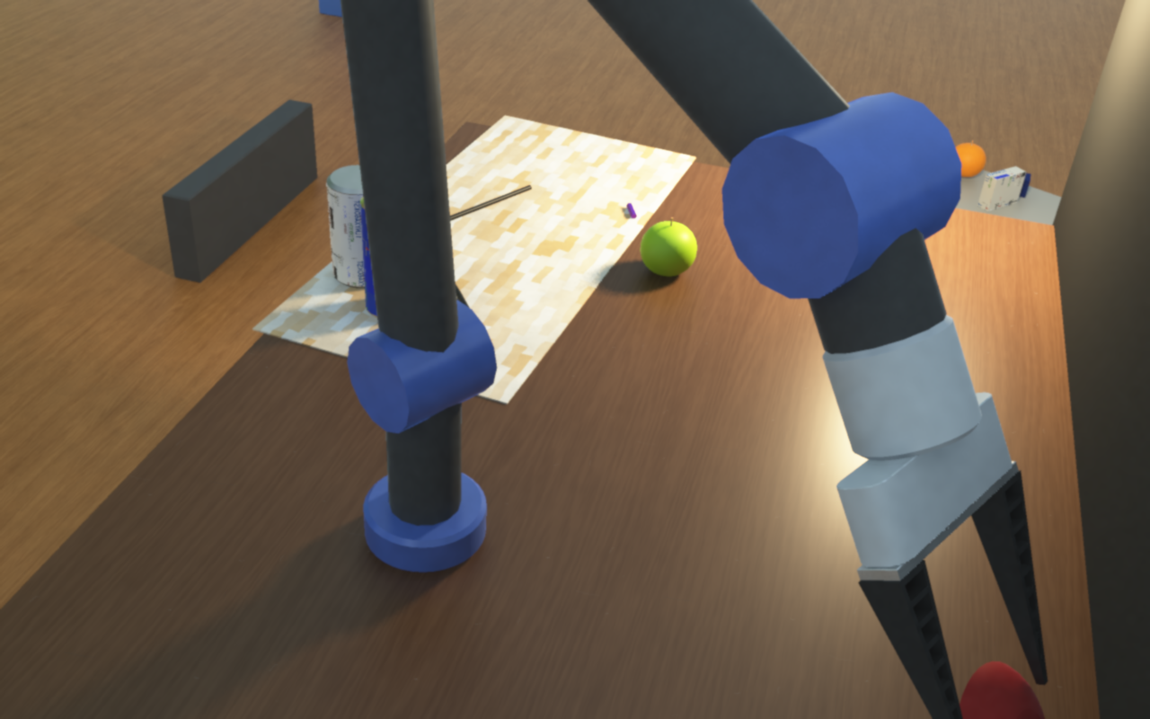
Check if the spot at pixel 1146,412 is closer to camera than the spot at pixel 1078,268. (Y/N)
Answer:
Y.
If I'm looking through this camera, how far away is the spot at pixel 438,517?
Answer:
About 95.4cm.
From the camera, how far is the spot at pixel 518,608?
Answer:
About 93.3cm.
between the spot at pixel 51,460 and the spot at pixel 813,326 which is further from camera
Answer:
The spot at pixel 51,460.
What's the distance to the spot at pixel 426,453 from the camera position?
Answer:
About 91.2cm.
